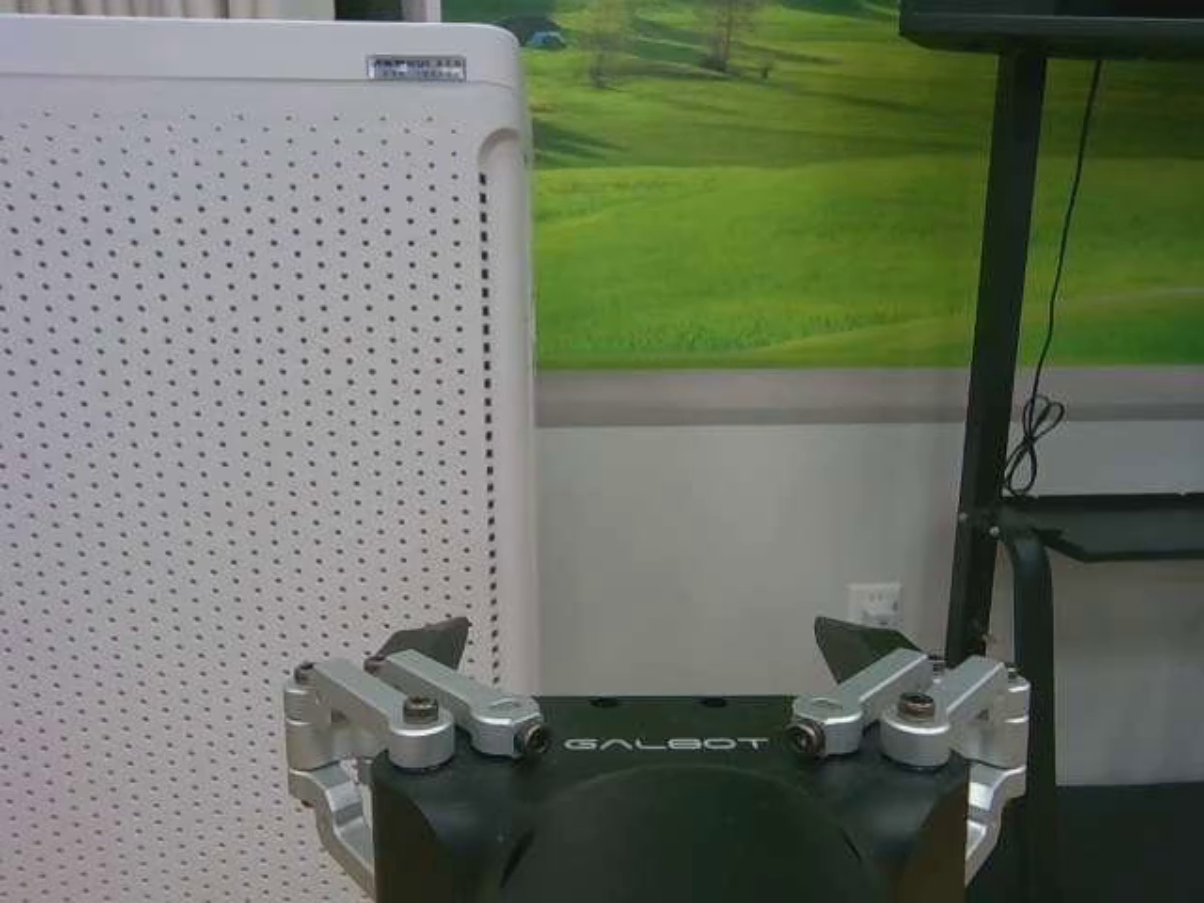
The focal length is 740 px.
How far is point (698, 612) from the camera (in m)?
1.182
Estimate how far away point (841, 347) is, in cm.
110.3
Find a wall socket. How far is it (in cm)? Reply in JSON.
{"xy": [871, 601], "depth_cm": 117.3}
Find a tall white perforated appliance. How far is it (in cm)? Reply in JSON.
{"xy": [266, 234], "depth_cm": 54.6}
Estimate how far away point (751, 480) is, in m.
1.141
